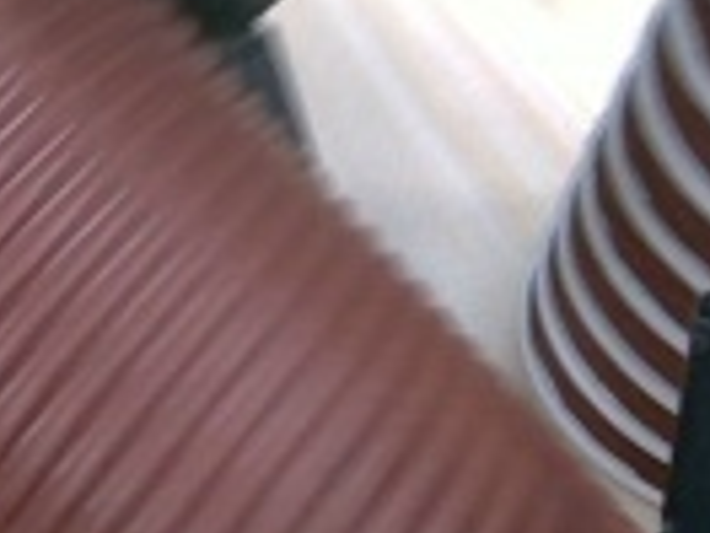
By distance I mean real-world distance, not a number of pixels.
**Question:** Distance between the point at 476,169 and the point at 121,67 please
**Answer:** Around 0.179 metres.

**Question:** Distance between the point at 110,454 and the point at 551,374 please
**Answer:** Around 0.152 metres.

**Question:** Distance between the point at 508,110 and the point at 282,309 please
**Answer:** Around 0.205 metres.

**Question:** I want to know how far the point at 551,374 is from the camera.
**Answer:** Around 0.252 metres.

**Question:** From where the camera stands, is the point at 282,309 or the point at 508,110 closer?
**Answer:** The point at 282,309.

